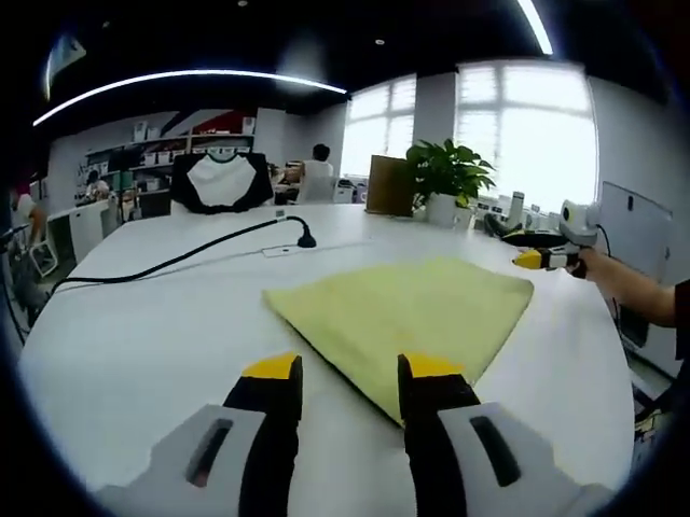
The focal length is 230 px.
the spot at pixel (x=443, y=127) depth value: 2.32 m.
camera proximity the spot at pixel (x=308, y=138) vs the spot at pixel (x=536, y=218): The spot at pixel (x=536, y=218).
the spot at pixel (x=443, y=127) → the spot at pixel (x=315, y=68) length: 2.21 m.
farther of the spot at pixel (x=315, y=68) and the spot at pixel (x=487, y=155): The spot at pixel (x=315, y=68).
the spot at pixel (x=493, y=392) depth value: 0.13 m.
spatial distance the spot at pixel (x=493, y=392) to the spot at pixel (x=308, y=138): 5.90 m.
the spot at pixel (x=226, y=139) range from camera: 3.73 m.
